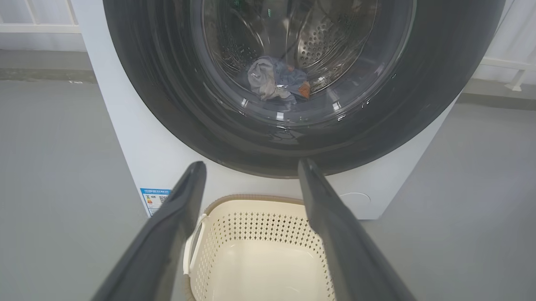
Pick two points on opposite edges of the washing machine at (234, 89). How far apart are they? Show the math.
Physical span ≈ 52.8 cm
Edges: (100, 89), (461, 89)
Span in the image = 461 − 100 = 361 px
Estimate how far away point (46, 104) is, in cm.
81.7
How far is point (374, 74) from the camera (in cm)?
36.3
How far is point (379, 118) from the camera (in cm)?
35.6
